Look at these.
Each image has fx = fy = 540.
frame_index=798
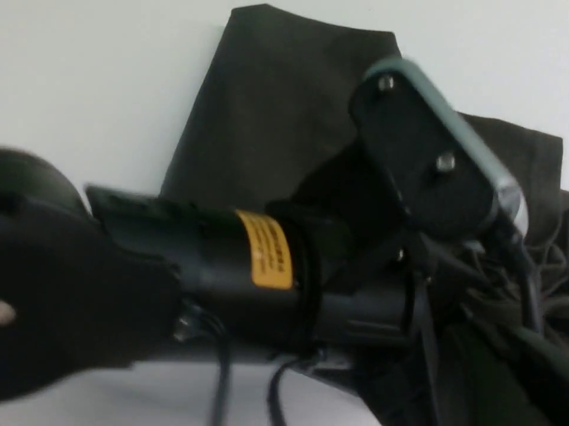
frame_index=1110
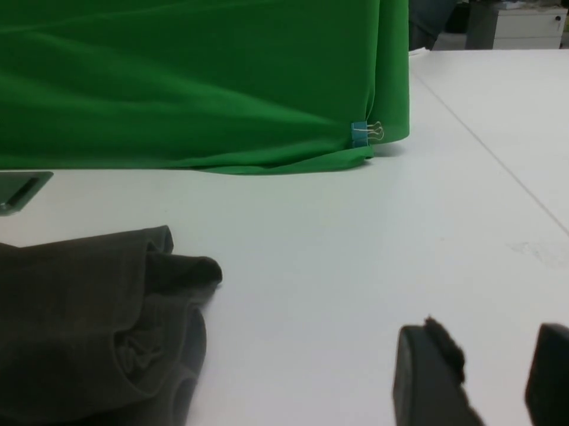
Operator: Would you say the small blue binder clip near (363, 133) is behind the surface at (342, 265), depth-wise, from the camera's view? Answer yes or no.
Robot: Yes
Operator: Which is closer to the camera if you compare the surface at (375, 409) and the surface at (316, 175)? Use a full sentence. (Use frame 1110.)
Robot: Between the surface at (375, 409) and the surface at (316, 175), the one closer to the camera is the surface at (375, 409).
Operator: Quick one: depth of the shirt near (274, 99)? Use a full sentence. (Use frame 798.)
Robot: Seen from the camera, the shirt near (274, 99) lies at a depth of 16.3 in.
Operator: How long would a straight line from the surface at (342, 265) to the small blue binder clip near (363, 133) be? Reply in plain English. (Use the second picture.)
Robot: Straight-line distance, the surface at (342, 265) to the small blue binder clip near (363, 133): 9.6 in.
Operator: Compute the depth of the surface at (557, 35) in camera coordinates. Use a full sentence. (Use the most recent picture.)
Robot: The distance between the lens and the surface at (557, 35) is 139.9 in.
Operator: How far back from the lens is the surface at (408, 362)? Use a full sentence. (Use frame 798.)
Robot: The surface at (408, 362) appears at a camera distance of 9.0 in.
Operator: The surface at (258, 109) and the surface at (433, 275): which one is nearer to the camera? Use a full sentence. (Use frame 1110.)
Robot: Looking at the surface at (258, 109) and the surface at (433, 275), what sits nearer the lens is the surface at (433, 275).
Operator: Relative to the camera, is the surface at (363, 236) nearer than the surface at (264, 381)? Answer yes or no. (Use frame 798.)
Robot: Yes
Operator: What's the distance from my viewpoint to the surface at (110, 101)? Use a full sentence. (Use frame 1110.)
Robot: In camera coordinates, the surface at (110, 101) has a depth of 25.3 in.
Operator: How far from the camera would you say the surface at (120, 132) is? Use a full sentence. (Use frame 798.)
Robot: Along the camera's viewing axis, the surface at (120, 132) is 17.4 in out.
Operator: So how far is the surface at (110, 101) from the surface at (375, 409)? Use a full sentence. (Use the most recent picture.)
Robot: The straight-line distance between the surface at (110, 101) and the surface at (375, 409) is 18.8 in.
